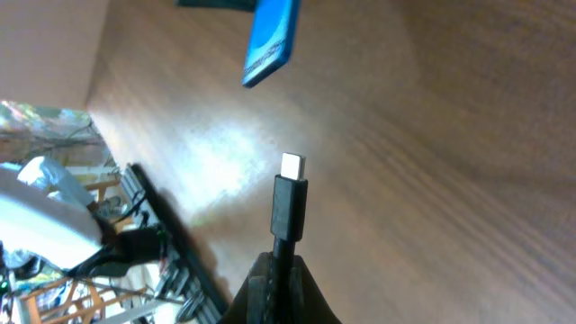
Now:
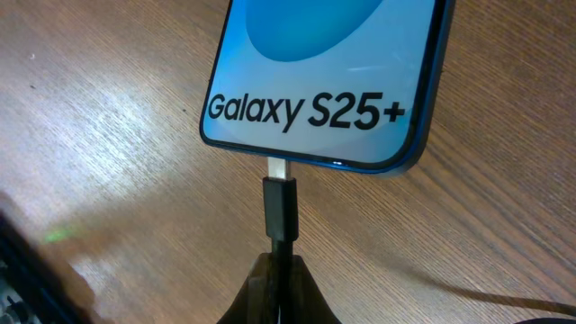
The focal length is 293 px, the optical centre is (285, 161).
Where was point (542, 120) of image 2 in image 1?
[494, 138]
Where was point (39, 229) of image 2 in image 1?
[189, 217]
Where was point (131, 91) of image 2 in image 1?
[243, 131]
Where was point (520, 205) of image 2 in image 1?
[485, 199]
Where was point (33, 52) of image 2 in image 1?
[194, 111]
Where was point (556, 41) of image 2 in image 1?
[498, 86]
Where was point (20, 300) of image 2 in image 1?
[178, 257]
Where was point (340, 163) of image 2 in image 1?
moved
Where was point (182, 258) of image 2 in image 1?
[268, 237]
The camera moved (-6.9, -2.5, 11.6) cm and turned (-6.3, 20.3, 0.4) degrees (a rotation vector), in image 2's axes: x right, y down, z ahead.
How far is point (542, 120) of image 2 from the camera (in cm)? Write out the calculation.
In image 1: (494, 138)
Lens distortion: small
Without the rotation = (494, 138) rotated by (6.3, -20.3, -0.4) degrees = (366, 110)
Parallax in x = 366 - 542 = -176 px
Pixels from centre = 366 - 285 = 81 px
Depth = (focal length * move right - pixels from centre * move ahead) / parallax = (293 * (-6.9) - 81 * 11.6) / (-176) = (-2021.7 - 939.6) / (-176) = -2961.3 / (-176) = 16.8 cm
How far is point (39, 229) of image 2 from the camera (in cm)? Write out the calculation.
In image 1: (189, 217)
Lens distortion: small
Without the rotation = (189, 217) rotated by (6.3, -20.3, -0.4) degrees = (56, 193)
Parallax in y = 193 - 229 = -36 px
Pixels from centre = 193 - 161 = 32 px
Depth = (focal length * move down - pixels from centre * move ahead) / parallax = (293 * (-2.5) - 32 * 11.6) / (-36) = (-732.5 - 371.2) / (-36) = -1103.7 / (-36) = 30.7 cm
